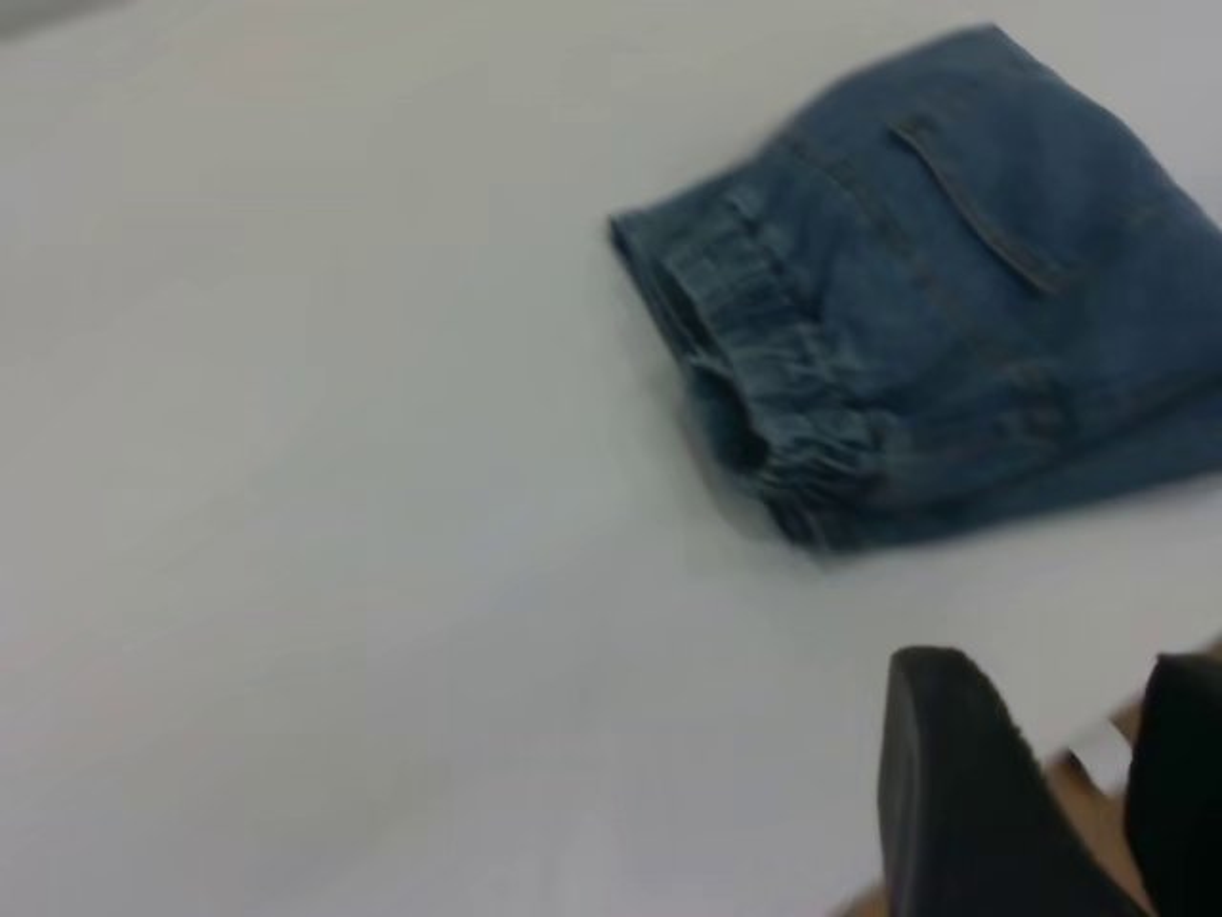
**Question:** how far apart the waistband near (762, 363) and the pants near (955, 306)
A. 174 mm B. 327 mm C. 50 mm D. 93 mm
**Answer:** D

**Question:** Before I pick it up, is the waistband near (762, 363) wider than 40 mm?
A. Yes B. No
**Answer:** A

